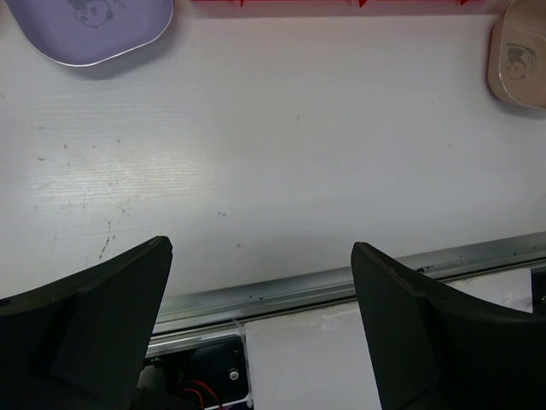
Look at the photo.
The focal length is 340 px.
The lavender dish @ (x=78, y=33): still ahead of the fingertips after they advance 10 centimetres in the direction they face?
[A] Yes
[B] No
[A]
To center the gripper on the lavender dish, go left or right?
[A] right
[B] left
[B]
